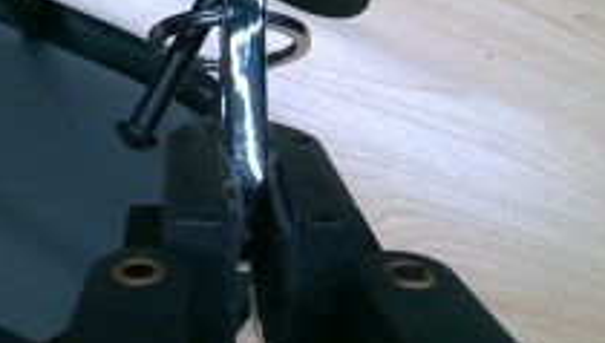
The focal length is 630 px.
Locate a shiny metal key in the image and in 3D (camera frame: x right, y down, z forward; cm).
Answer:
(243,79), at (-0.9, -1.3, 8.8)

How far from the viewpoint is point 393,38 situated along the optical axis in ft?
1.068

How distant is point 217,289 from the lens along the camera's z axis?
0.258 feet

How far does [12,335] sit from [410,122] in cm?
21.5

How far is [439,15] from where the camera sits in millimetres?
332

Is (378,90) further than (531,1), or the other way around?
(531,1)

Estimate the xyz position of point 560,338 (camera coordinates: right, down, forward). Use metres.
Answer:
(0.118, 0.078, 0.323)

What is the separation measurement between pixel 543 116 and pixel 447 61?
5.4cm

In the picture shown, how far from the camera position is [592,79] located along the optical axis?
0.344 metres

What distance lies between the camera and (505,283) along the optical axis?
0.321m

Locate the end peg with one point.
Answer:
(168, 79)

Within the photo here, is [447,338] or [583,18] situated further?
[583,18]

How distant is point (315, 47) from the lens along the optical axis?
0.317m

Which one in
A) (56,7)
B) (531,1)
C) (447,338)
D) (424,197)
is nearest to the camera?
(447,338)

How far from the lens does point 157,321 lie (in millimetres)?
64

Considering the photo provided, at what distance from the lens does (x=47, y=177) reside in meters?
0.282

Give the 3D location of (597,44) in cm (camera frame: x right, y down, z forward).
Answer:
(14.6, -6.5, 34.7)

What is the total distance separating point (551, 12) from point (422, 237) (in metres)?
0.135

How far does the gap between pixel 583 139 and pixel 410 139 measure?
0.087 meters
